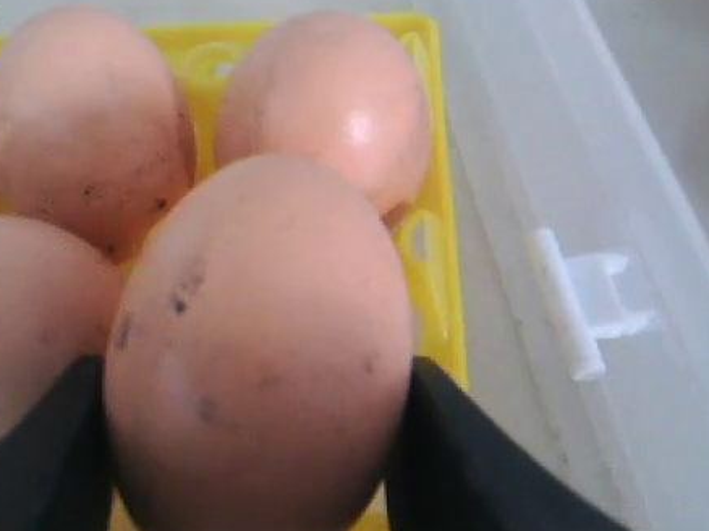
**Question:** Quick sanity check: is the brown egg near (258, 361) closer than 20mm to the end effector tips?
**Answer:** No.

